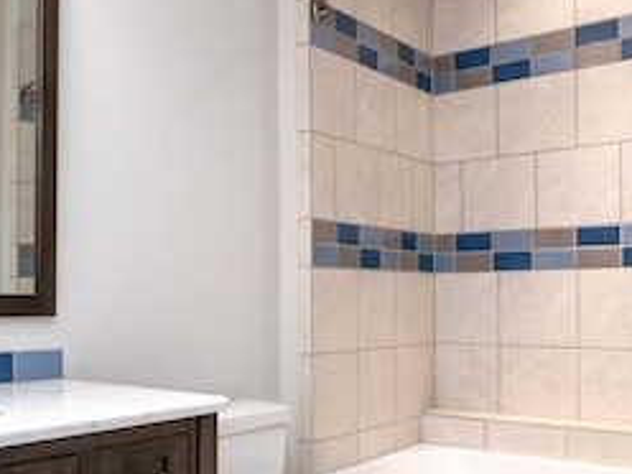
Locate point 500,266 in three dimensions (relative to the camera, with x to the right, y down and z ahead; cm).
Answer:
(71, 13, 337)

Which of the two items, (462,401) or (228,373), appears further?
(462,401)

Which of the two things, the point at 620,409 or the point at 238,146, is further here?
the point at 620,409

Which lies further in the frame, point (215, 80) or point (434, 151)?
point (434, 151)

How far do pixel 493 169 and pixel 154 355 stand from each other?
5.80 ft

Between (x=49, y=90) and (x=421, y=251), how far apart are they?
188 cm

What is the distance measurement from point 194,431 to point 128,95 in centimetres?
104

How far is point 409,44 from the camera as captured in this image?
3374 millimetres

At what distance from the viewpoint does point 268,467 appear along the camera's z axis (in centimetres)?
224

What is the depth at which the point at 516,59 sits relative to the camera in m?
3.39

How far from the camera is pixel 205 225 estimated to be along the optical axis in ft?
7.90

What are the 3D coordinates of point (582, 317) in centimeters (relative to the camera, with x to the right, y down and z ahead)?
(97, 31, 320)

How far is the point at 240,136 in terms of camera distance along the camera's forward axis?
102 inches

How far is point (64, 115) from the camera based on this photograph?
1.99m

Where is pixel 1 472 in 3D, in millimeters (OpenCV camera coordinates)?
(-494, 371, 1169)

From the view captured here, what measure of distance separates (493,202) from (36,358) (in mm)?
2106

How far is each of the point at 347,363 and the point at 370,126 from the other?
88cm

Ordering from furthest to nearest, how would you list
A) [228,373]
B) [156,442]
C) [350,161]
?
1. [350,161]
2. [228,373]
3. [156,442]

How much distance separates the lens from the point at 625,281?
313 centimetres

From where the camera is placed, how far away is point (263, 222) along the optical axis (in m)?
2.67

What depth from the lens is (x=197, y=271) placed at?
7.76ft

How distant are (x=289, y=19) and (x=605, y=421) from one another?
6.03 ft

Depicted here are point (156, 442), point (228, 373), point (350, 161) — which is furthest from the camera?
point (350, 161)
